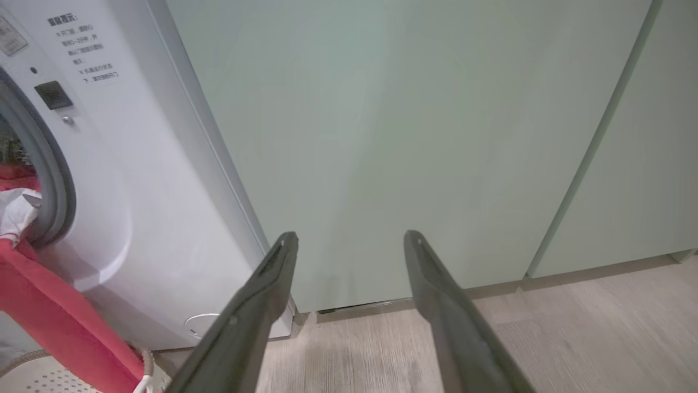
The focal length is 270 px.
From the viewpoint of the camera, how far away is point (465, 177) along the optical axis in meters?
0.33

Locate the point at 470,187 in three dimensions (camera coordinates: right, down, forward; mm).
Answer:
(155, -40, 344)

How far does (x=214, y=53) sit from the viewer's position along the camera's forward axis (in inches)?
8.62

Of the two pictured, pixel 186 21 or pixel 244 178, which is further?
pixel 244 178

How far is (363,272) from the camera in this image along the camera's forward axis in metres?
0.43

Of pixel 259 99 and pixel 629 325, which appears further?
pixel 629 325

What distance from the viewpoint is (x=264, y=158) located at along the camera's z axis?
28.6 centimetres

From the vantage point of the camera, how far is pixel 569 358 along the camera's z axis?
47.4 cm

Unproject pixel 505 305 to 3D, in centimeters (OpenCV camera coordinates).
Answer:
(33.2, 18.6, 56.6)

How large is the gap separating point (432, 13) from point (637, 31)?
21.4 centimetres

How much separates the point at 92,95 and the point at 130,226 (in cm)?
15.6

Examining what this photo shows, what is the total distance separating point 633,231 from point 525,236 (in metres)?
0.21

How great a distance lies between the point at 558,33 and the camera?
23.6cm

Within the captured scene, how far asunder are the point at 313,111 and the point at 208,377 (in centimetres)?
24.6

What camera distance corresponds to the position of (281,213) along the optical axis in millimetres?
337

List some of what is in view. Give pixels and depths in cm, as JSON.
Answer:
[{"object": "washing machine", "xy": [137, 190], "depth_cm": 27.9}, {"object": "cabinets", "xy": [409, 137], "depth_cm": 28.9}]

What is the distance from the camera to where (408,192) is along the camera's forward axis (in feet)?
1.10

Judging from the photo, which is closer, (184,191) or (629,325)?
(184,191)
